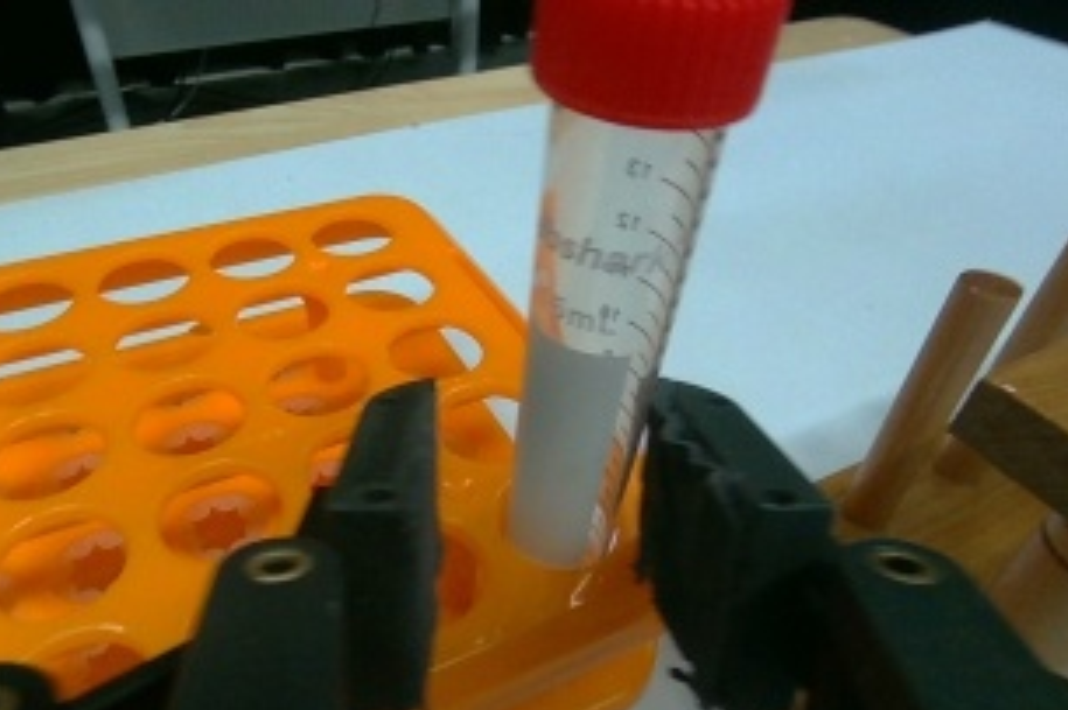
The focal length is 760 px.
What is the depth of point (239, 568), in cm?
6.7
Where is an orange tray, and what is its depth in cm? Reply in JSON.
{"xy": [26, 428], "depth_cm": 12.4}
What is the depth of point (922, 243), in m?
0.275
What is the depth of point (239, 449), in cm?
12.2
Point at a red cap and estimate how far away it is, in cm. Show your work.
Position in the image: (646, 61)
Edge pixels: (534, 64), (768, 64)
Size in pixels = 768 − 534 = 234 px
Actual size ≈ 2.0 cm
Depth = focal length × actual size / size in pixels = 760 × 2.0 / 234 = 6.5 cm
